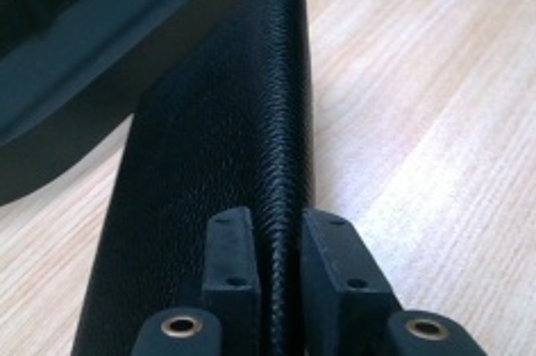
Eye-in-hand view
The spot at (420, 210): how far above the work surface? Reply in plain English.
Measured up from the work surface, the spot at (420, 210) is at 0.0 cm.
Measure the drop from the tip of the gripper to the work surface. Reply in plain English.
The tool tip's height over the work surface is 5.6 cm.
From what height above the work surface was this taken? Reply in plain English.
The lens's height over the work surface is 14.9 cm.
